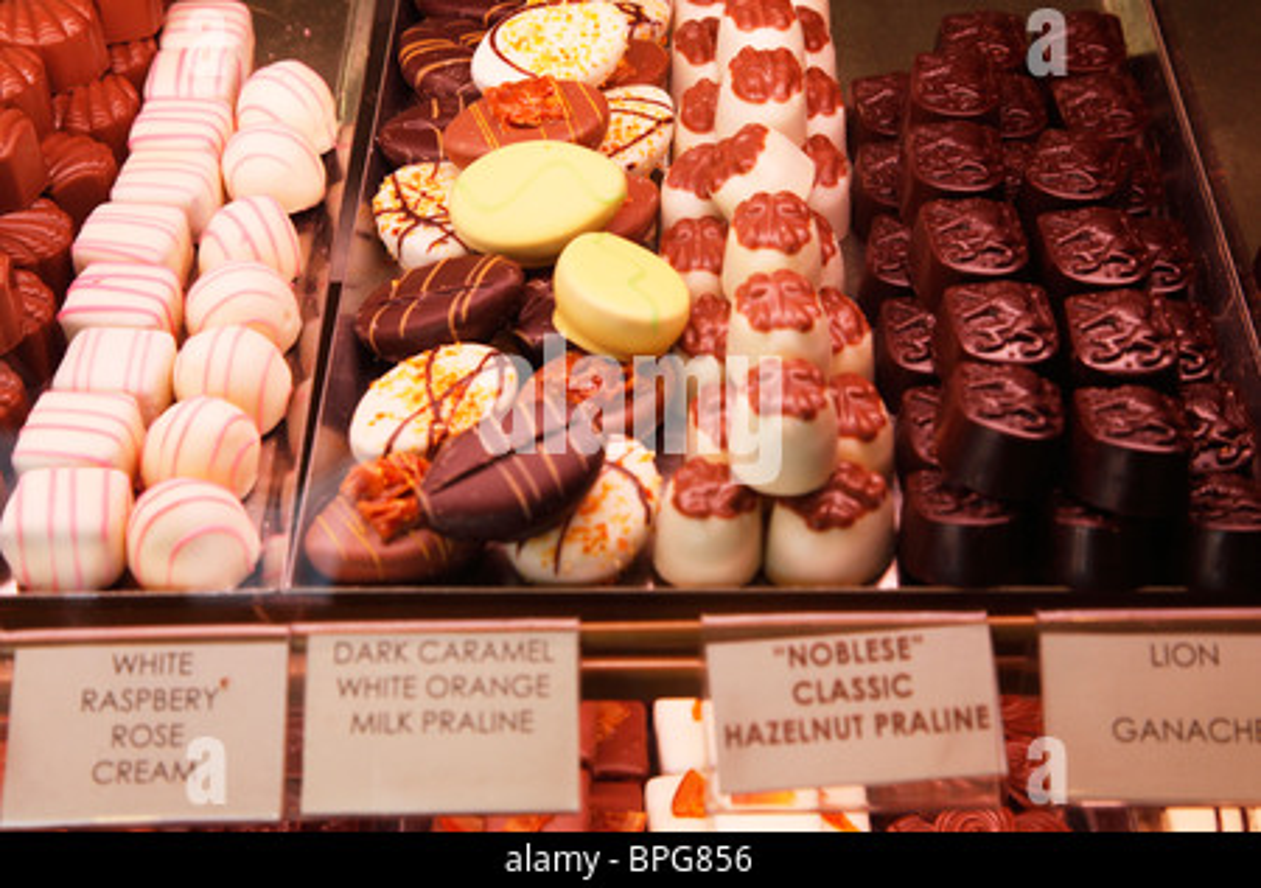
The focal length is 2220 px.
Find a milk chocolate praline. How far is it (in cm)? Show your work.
Position in the image: (514, 472)
Edges: (427, 516), (595, 432)
Apparent size = sqrt((595 - 427)**2 + (516 - 432)**2) = 188 px
Actual size ~ 4.1 cm
Depth = focal length * actual size / apparent size = 2220 * 4.1 / 188 = 48.4 cm
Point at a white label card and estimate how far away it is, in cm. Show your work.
Position in the image: (856, 710)
Edges: (715, 715), (996, 701)
Apparent size = sqrt((996 - 715)**2 + (715 - 701)**2) = 281 px
Actual size ~ 5.7 cm
Depth = focal length * actual size / apparent size = 2220 * 5.7 / 281 = 45.0 cm
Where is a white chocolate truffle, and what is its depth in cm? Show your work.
Position in the image: (432, 399)
Edges: (348, 435), (511, 362)
Apparent size = sqrt((511 - 348)**2 + (435 - 362)**2) = 179 px
Actual size ~ 4.3 cm
Depth = focal length * actual size / apparent size = 2220 * 4.3 / 179 = 53.3 cm
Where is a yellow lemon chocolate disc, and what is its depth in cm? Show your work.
Position in the image: (533, 200)
Edges: (452, 217), (623, 180)
Apparent size = sqrt((623 - 452)**2 + (217 - 180)**2) = 175 px
Actual size ~ 4.4 cm
Depth = focal length * actual size / apparent size = 2220 * 4.4 / 175 = 55.8 cm
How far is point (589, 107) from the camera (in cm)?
59.3
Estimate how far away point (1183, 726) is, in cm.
45.4
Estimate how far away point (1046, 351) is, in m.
0.50
